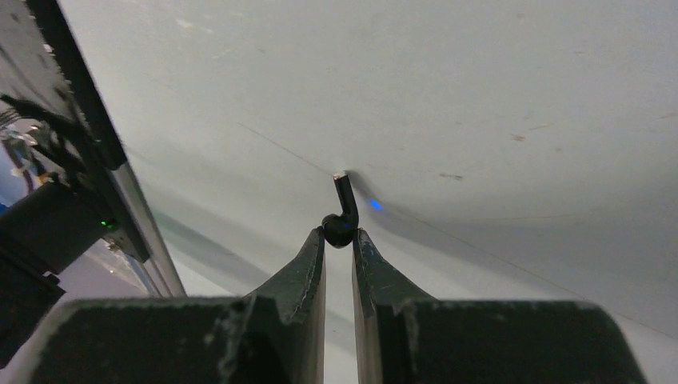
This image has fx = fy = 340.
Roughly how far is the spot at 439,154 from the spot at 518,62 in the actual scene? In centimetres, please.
roughly 3.8 centimetres
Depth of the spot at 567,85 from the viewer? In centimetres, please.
roughly 8.5 centimetres
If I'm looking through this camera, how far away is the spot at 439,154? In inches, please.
roughly 4.6 inches
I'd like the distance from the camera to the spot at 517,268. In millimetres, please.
roughly 139 millimetres
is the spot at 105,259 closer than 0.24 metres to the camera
nope
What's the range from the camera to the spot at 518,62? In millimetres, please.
roughly 87 millimetres
